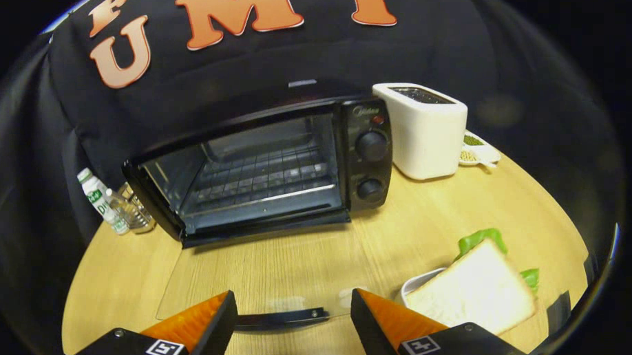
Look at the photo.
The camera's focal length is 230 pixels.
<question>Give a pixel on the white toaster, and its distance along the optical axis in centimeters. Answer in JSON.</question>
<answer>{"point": [426, 129], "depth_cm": 31.7}</answer>
